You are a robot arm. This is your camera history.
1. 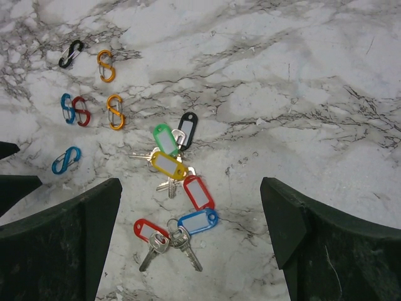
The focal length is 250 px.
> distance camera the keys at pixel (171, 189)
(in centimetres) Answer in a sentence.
The range from the camera to the keys at pixel (171, 189) is 29.2 centimeters.
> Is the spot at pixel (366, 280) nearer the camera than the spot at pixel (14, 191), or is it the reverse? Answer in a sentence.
Of the two, the spot at pixel (366, 280) and the spot at pixel (14, 191), the one nearest the camera is the spot at pixel (366, 280).
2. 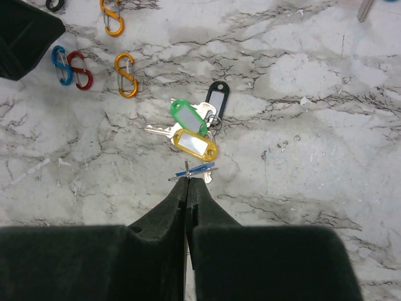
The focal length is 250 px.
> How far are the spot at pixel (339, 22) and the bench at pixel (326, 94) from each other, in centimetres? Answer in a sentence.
The 3D distance between the spot at pixel (339, 22) and the bench at pixel (326, 94) comes to 7.2 centimeters.
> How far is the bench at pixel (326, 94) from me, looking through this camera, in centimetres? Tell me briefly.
The depth of the bench at pixel (326, 94) is 23.7 centimeters.
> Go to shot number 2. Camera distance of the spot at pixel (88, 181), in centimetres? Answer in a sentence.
The estimated depth of the spot at pixel (88, 181) from the camera is 28.0 centimeters.
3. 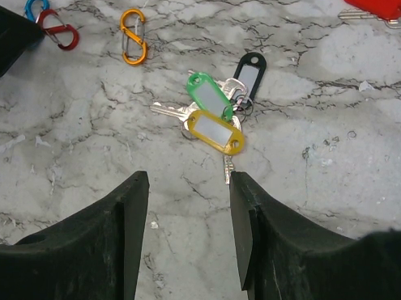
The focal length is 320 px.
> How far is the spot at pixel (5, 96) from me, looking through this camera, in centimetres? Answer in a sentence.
As far as I can tell, the spot at pixel (5, 96) is 30.1 centimeters from the camera.
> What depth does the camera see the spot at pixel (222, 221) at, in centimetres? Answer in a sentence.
The distance between the lens and the spot at pixel (222, 221) is 24.8 centimeters.
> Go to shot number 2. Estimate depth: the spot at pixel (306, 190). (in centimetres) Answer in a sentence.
In camera coordinates, the spot at pixel (306, 190) has a depth of 23.6 centimeters.
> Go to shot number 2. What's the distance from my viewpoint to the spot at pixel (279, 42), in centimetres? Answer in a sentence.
The camera is separated from the spot at pixel (279, 42) by 24.8 centimeters.
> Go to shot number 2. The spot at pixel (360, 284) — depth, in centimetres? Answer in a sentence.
Along the camera's viewing axis, the spot at pixel (360, 284) is 22.3 centimeters out.
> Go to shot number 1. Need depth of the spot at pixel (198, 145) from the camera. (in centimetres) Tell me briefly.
The spot at pixel (198, 145) sits 29.2 centimeters from the camera.
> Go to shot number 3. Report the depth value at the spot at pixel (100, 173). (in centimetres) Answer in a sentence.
Relative to the camera, the spot at pixel (100, 173) sits at a depth of 27.3 centimeters.
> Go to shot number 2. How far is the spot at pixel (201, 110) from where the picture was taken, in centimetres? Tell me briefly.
The depth of the spot at pixel (201, 110) is 25.6 centimeters.
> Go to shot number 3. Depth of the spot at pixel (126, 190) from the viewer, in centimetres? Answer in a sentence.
In camera coordinates, the spot at pixel (126, 190) has a depth of 11.6 centimeters.
